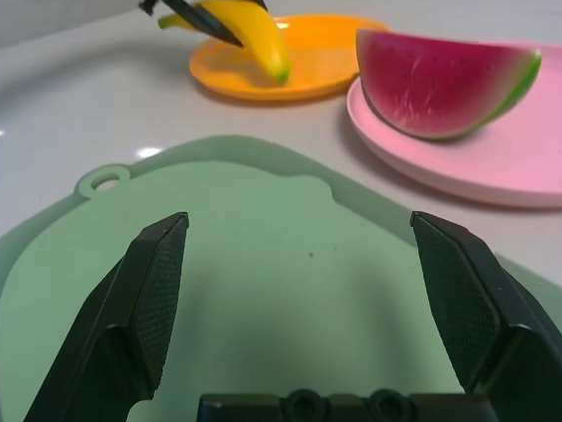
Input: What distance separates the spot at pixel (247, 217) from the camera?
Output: Maybe 8.3 in.
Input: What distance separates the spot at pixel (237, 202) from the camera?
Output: Maybe 8.7 in.
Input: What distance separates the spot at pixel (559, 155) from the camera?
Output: Maybe 9.2 in.
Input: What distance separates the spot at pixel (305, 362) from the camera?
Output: Maybe 5.8 in.
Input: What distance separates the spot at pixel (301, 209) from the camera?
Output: Maybe 8.4 in.
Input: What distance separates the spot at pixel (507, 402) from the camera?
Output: Maybe 3.3 in.
